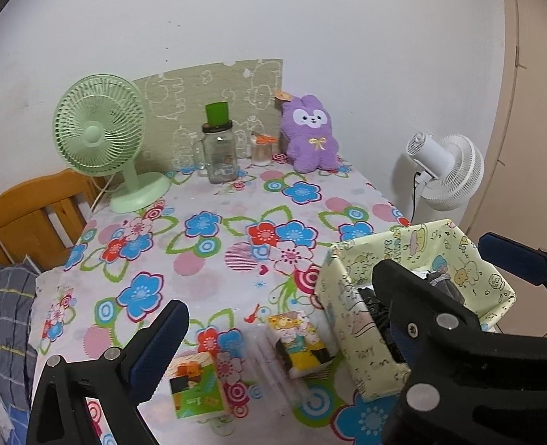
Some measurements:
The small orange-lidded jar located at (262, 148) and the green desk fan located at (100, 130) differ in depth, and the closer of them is the green desk fan.
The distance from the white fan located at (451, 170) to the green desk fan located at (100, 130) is 93.9cm.
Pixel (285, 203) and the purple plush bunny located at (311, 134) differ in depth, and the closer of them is pixel (285, 203).
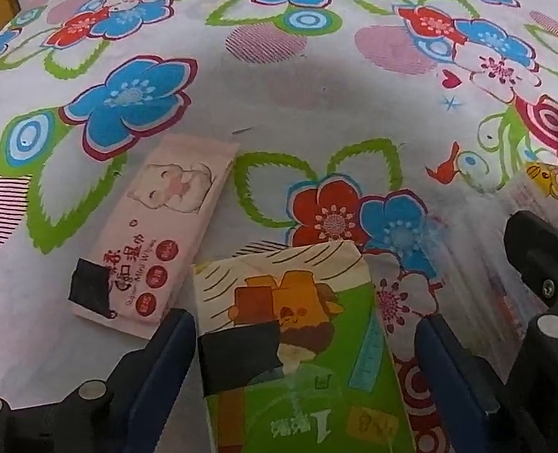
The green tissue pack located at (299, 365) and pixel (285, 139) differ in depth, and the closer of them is the green tissue pack located at (299, 365).
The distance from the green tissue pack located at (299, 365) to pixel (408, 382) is 4.5cm.
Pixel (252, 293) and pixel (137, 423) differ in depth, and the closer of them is pixel (137, 423).
